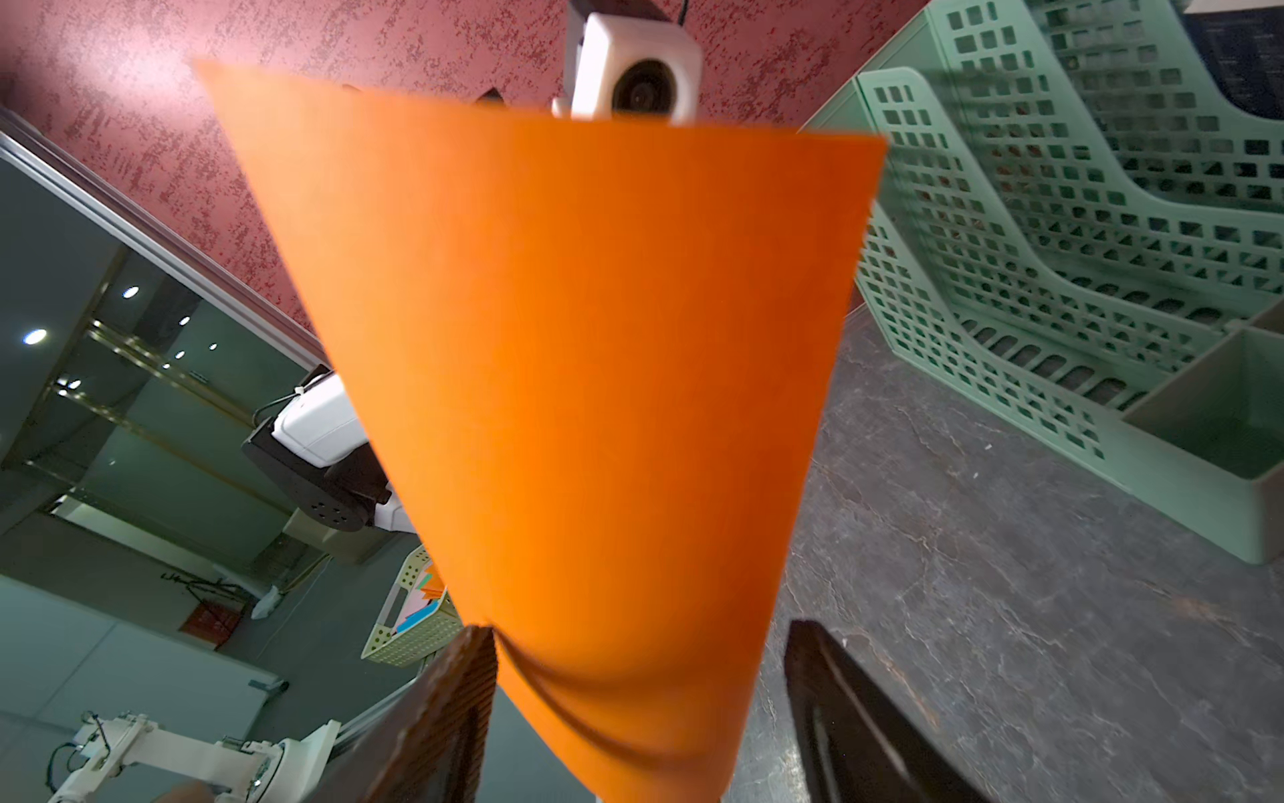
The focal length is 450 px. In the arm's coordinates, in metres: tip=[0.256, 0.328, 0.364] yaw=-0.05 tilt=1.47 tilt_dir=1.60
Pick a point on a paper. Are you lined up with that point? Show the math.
Paper: at (577, 294)
Where the gripper would land if lowered straight down: (725, 713)
Error right in the picture ~ 0.041 m, ignoring height (the point only appears left of the landing spot because of the viewpoint)
Error up in the picture ~ -0.001 m
Picture right, in the arm's axes = (cos(yaw), sin(yaw)) = (cos(-0.05), sin(-0.05)) = (0.999, -0.050)
Picture up, in the arm's axes = (-sin(yaw), cos(yaw)) = (0.050, 0.999)
Move = error right * picture right + error up * picture up = 0.041 * (0.999, -0.050) + (-0.001) * (0.050, 0.999) = (0.041, -0.003) m
Target = tip + move = (0.256, 0.328) + (0.041, -0.003) = (0.297, 0.325) m
Length of the move = sqrt(0.041**2 + (-0.003)**2) = 0.041 m
Lined up (within 0.02 m)? 0.041 >= 0.02, so no
